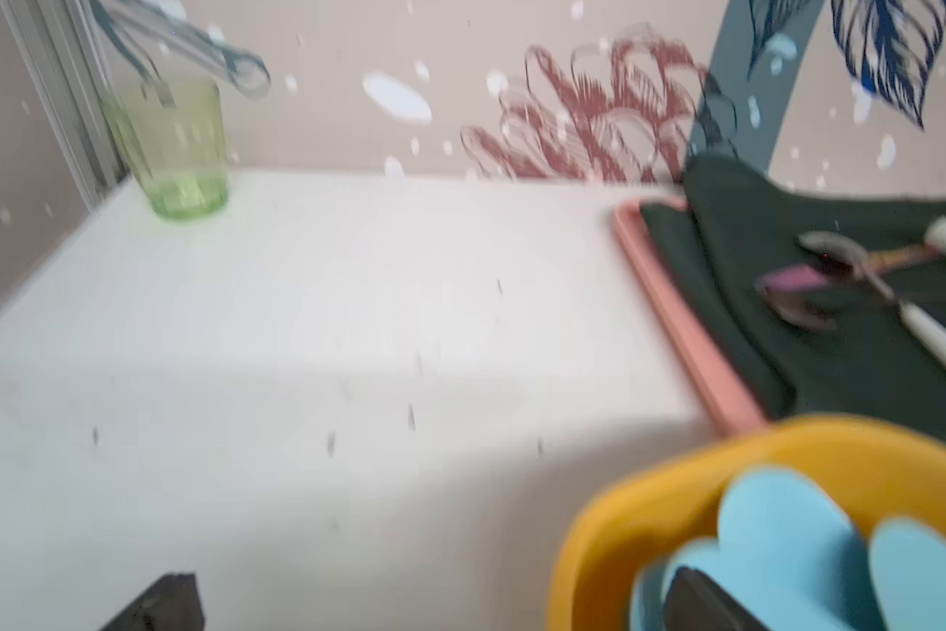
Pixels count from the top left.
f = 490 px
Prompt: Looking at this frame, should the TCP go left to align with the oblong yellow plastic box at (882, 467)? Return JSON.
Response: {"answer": false}

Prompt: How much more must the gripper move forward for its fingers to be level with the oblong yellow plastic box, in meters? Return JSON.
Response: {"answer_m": 0.069}

